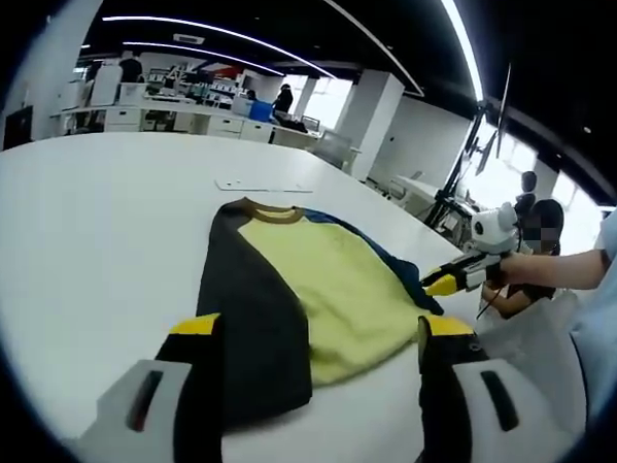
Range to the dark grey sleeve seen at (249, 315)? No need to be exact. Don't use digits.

Twenty centimetres.

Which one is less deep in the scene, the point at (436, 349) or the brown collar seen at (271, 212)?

The point at (436, 349).

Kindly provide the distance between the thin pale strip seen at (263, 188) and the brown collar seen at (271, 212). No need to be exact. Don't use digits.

Fourteen centimetres.

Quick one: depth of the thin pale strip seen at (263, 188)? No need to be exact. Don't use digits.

Fifty-five centimetres.

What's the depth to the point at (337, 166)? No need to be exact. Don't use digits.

Two hundred eighty-six centimetres.

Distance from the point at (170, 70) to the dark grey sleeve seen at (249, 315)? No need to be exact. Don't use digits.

Six hundred seventeen centimetres.

